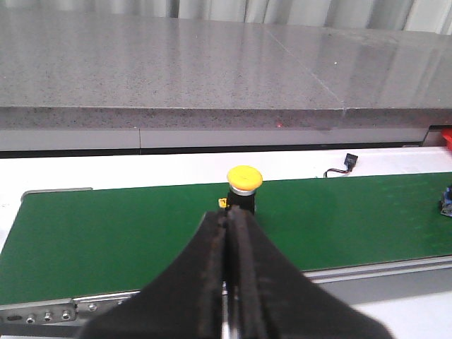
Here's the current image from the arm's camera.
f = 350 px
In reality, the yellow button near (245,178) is thirty-eight millimetres wide.
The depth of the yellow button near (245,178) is three hundred seventy-eight millimetres.
